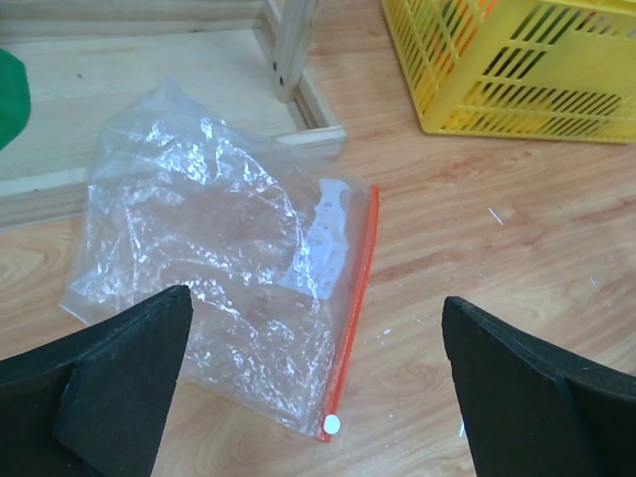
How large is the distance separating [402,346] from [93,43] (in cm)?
47.5

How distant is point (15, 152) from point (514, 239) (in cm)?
54.7

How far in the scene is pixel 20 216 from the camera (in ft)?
1.206

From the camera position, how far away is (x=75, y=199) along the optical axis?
37.6 cm

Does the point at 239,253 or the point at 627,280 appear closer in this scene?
the point at 239,253

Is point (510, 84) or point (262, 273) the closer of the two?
point (262, 273)

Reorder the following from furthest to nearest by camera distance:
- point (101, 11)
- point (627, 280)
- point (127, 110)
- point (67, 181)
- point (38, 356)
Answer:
point (627, 280) → point (101, 11) → point (127, 110) → point (67, 181) → point (38, 356)

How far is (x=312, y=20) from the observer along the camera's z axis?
0.425 meters

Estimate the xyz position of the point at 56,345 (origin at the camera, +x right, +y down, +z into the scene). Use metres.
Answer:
(-0.054, 0.022, 0.088)

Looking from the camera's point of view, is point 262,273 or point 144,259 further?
point 262,273

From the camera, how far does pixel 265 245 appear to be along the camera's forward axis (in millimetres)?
434

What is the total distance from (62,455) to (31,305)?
0.341m

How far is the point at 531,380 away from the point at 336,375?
0.326 meters

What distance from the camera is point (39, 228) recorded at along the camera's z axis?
1.261 feet

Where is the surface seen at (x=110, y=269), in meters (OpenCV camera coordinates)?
(-0.181, 0.027, 0.373)

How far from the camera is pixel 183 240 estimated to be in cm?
41.2

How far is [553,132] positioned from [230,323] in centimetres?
51.0

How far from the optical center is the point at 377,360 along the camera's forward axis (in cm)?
41.1

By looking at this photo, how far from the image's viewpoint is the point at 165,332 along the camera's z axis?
12.5cm

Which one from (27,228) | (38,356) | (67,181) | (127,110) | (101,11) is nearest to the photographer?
(38,356)

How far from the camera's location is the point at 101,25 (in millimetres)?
482

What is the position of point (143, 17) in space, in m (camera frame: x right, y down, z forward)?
(-0.200, -0.254, 0.493)

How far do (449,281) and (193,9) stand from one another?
1.420 ft
